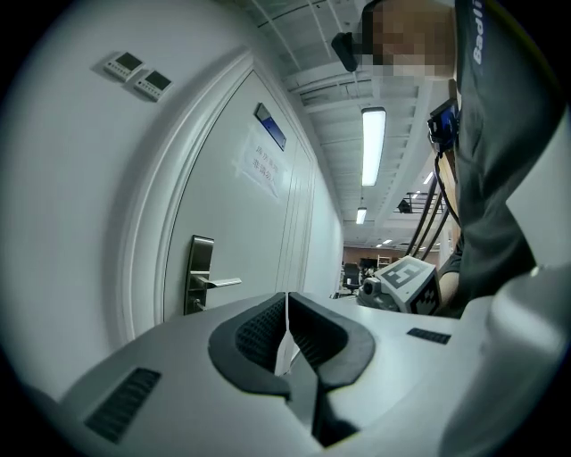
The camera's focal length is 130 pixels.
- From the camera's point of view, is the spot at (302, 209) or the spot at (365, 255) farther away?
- The spot at (365, 255).
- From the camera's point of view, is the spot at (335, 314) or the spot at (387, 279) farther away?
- The spot at (387, 279).
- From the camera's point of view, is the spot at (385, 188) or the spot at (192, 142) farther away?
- The spot at (385, 188).
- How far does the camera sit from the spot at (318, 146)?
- About 62 in.
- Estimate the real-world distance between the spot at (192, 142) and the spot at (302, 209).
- About 34 in.
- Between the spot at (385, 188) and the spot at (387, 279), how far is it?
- About 122 in.
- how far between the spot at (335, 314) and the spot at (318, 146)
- About 75 in.
